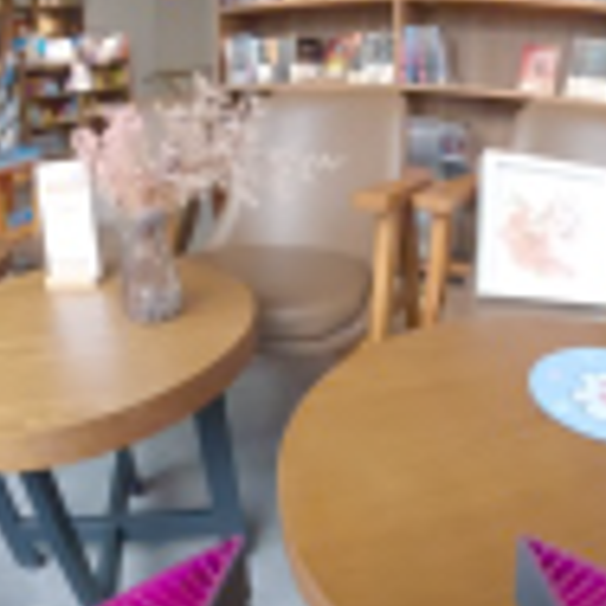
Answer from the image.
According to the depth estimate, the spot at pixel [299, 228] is 142.8 centimetres from the camera.
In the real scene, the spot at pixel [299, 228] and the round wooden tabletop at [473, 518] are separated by 109.8 centimetres, point to point.
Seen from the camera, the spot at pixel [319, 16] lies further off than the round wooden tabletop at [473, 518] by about 195.0 centimetres.
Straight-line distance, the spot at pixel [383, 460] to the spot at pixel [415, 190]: 75.4 centimetres.
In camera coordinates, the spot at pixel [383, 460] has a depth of 47.1 centimetres.
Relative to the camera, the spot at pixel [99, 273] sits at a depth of 91.5 centimetres.
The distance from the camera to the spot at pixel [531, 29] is 199.3 centimetres.
